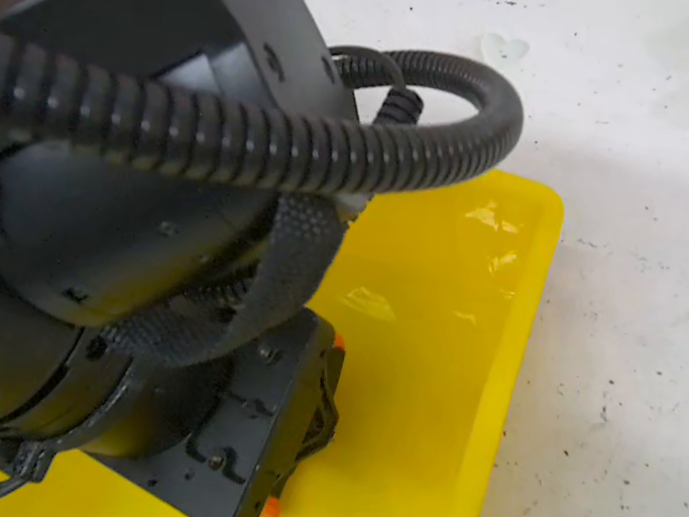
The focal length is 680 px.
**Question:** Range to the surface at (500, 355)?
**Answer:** 9.6 in

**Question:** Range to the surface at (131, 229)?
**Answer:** 4.5 in

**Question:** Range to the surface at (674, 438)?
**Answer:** 11.3 in

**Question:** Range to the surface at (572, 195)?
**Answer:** 14.5 in

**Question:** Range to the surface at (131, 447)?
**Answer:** 8.0 in

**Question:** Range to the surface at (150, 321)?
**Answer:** 5.6 in

